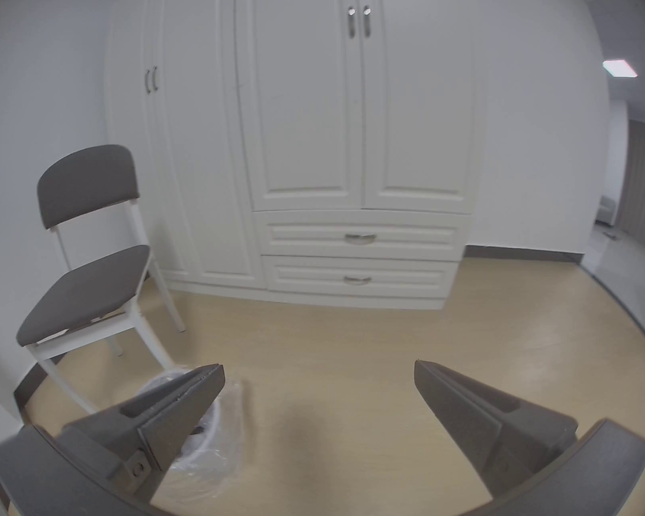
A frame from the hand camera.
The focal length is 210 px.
What is the distance between the camera and pixel <266, 259>?
84.5 centimetres

At what distance from the camera does pixel <352, 342> appear?
74.3 centimetres

Give me the depth of pixel <183, 301>.
97.2 centimetres

In terms of distance from the camera, does pixel <158, 256> exceed pixel <209, 173>? Reply YES or NO.
YES

Estimate the distance that separates pixel <468, 272> and pixel <183, 301>.
165.4 centimetres

How far away does pixel <332, 232> sit from the point where this was shot?
73.9 centimetres

